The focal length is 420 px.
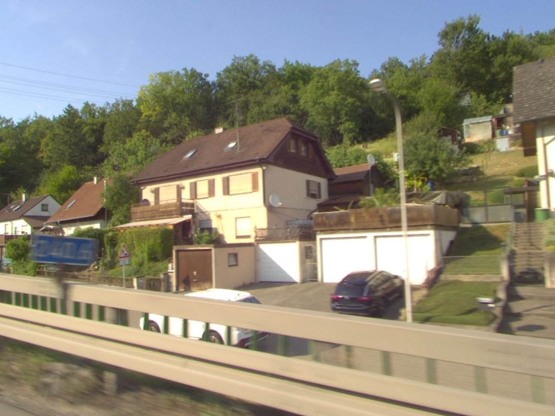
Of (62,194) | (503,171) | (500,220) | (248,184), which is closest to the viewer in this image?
(500,220)

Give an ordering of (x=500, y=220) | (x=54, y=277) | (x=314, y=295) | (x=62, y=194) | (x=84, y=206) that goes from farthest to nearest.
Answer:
1. (x=62, y=194)
2. (x=84, y=206)
3. (x=500, y=220)
4. (x=314, y=295)
5. (x=54, y=277)

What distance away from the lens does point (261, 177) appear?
26.7 m

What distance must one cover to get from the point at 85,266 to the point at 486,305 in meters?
12.4

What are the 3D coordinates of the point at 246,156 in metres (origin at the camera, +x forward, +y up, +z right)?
(27.44, 3.27, -2.10)

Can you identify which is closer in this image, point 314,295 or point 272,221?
point 314,295

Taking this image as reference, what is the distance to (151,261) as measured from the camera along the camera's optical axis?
1011 inches

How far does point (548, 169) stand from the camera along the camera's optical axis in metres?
24.3

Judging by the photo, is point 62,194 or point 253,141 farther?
point 62,194

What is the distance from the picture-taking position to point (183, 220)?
92.8 feet

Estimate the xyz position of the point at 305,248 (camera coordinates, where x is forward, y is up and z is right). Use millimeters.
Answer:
(23905, -2202, 1562)

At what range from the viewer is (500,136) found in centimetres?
4502

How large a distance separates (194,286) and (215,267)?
186 centimetres

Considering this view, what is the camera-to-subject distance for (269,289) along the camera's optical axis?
22.0 m

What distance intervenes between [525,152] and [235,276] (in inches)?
1004

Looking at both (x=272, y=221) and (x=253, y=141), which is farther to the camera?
(x=253, y=141)

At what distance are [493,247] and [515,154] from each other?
24.6m

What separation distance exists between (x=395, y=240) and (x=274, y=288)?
6604 mm

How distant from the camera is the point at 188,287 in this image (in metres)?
22.8

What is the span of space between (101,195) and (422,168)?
26694 mm

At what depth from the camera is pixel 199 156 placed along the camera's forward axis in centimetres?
3139

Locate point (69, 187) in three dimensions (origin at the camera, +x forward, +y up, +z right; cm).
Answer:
(6356, 313, -3269)

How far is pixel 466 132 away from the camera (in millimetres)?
50580
